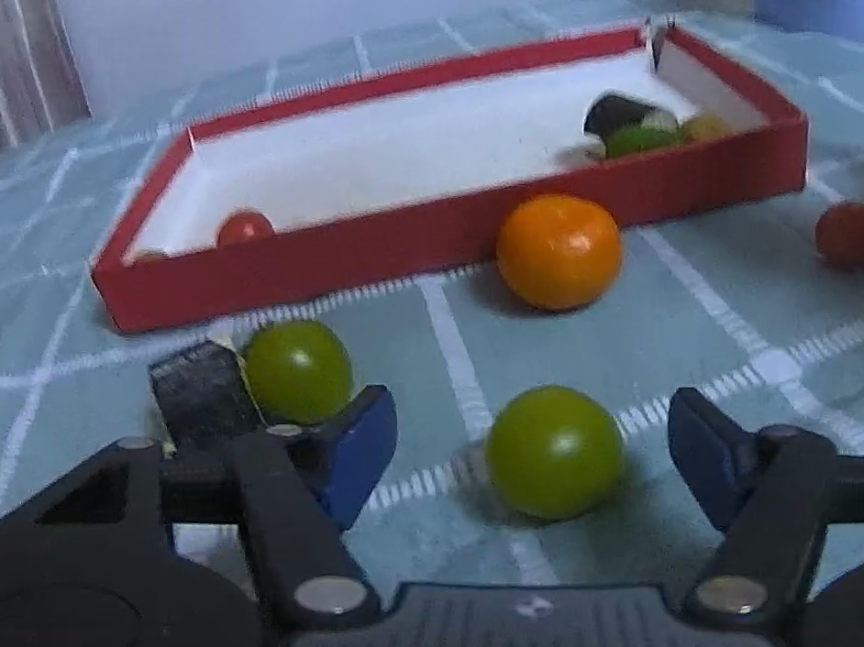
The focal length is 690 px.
Q: Should the photographer's focus distance for the small red tomato at (x=849, y=230) be set nearer or farther compared with that for the green fruit at (x=553, y=449)?
A: Farther.
Q: Sweeping across the picture rightward, which of the green fruit at (x=553, y=449) or the small red tomato at (x=849, y=230) gets touched last?
A: The small red tomato.
Q: After mirroring the image horizontally, which of the two has the smaller x coordinate, the green fruit at (x=553, y=449) or the small red tomato at (x=849, y=230)?
A: The small red tomato.
